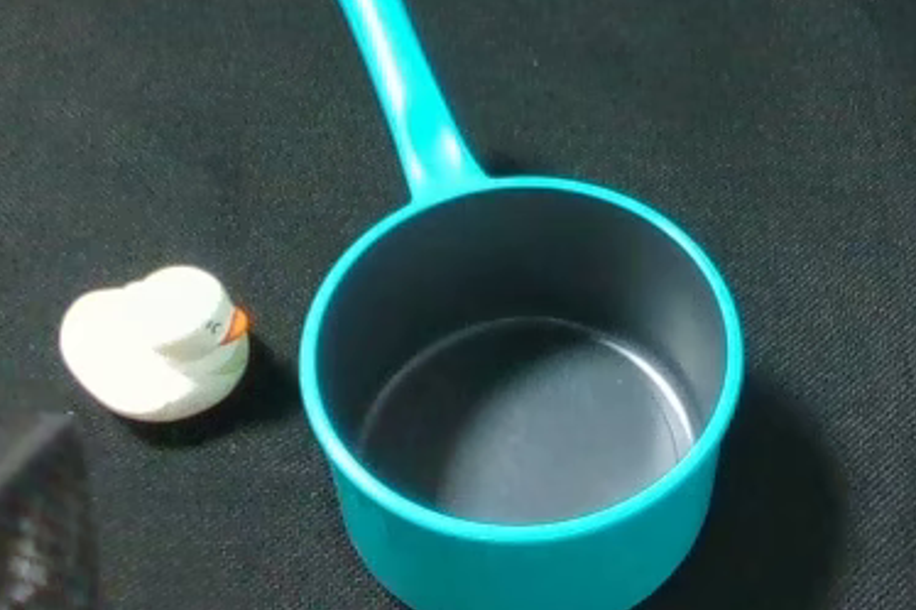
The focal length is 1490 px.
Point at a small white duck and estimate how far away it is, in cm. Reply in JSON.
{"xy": [157, 344], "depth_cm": 40.8}
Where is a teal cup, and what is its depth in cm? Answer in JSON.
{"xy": [522, 358], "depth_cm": 43.9}
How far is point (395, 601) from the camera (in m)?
0.390
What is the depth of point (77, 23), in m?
0.539
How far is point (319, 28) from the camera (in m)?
0.542
